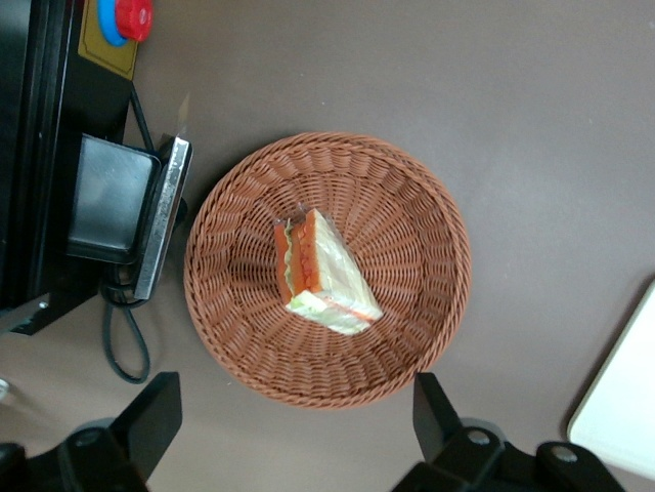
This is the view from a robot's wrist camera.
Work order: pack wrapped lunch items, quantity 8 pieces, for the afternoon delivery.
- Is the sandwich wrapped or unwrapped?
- The sandwich is wrapped in clear plastic.
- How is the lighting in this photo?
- Fairly even, with soft shadows
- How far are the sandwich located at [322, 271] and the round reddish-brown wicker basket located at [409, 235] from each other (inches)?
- About 5.7 inches.
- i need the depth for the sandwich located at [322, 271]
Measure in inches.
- Somewhere near 13.2 inches.
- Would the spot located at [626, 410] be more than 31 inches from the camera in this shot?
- no
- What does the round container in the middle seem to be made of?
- Woven wicker
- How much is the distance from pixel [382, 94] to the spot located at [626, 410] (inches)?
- Around 20.2 inches.
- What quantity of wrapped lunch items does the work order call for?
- 8 pieces
